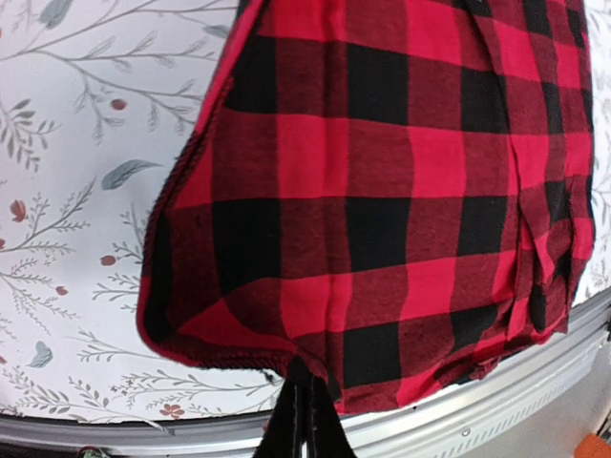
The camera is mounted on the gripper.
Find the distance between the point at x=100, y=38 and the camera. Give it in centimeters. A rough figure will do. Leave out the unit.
12
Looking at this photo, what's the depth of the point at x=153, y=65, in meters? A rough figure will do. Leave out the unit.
0.13
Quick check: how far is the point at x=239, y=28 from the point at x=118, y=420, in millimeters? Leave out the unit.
242
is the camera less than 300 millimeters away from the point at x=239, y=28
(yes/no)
yes
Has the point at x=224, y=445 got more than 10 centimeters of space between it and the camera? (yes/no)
yes
